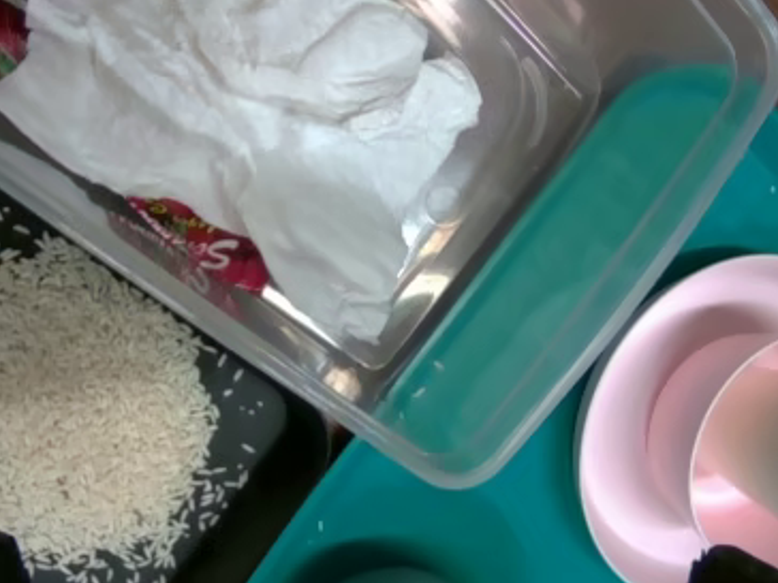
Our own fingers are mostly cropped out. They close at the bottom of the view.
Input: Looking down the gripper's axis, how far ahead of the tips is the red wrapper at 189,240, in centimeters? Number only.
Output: 17.3
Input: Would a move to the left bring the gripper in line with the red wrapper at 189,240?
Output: Yes.
